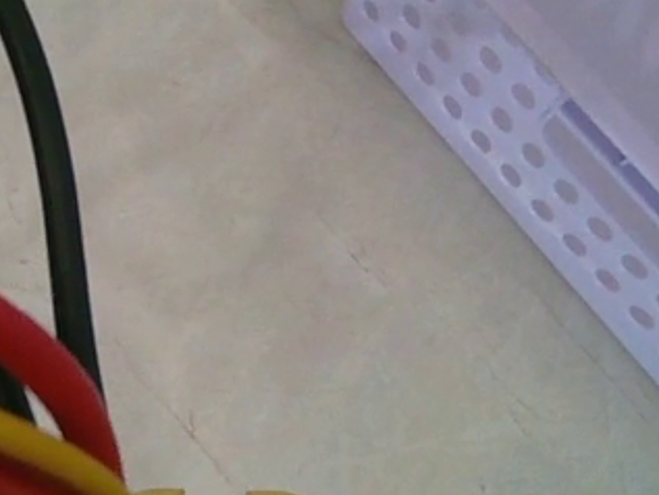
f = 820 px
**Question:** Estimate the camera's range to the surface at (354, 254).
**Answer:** About 280 millimetres from the camera.

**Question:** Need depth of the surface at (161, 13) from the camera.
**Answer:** Maybe 293 millimetres.

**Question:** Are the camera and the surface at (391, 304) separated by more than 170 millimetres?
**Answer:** Yes.

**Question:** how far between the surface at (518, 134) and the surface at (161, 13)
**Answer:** 133 millimetres

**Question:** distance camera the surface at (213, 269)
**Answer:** I'd say 266 millimetres.

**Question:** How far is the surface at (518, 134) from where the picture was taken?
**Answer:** Around 262 millimetres.

